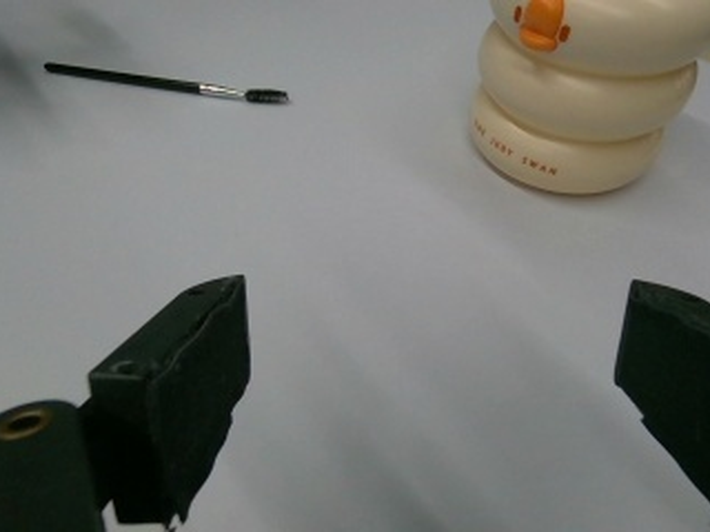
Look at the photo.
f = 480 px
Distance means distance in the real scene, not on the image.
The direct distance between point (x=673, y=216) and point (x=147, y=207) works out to 26.2 centimetres.
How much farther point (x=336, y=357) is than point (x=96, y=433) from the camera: 12.3 centimetres.
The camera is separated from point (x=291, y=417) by 17.4 centimetres.
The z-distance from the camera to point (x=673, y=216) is 22.8 centimetres.
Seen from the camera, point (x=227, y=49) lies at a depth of 35.4 centimetres.
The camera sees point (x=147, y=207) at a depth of 24.9 centimetres.
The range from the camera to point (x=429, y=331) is 19.4 centimetres.
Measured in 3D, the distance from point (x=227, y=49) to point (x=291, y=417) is 28.6 centimetres.
